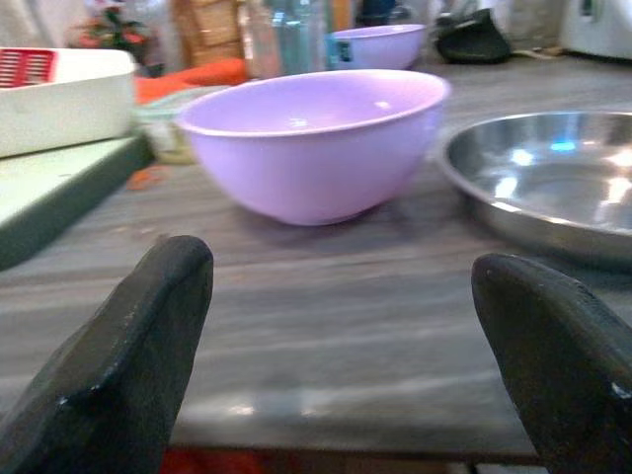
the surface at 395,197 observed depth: 23.4 centimeters
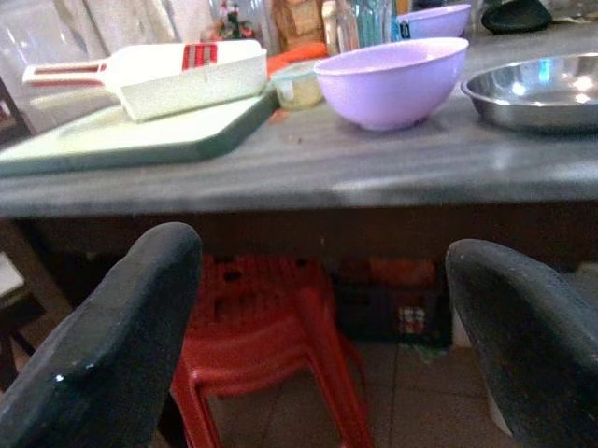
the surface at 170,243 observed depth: 8.4 centimeters
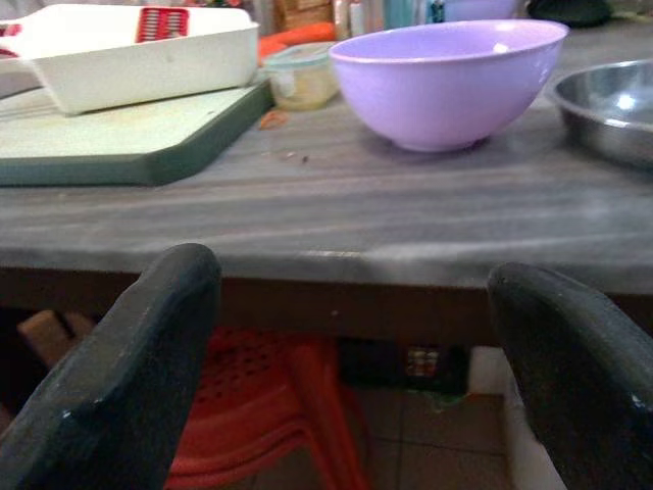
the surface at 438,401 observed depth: 87.6 centimeters
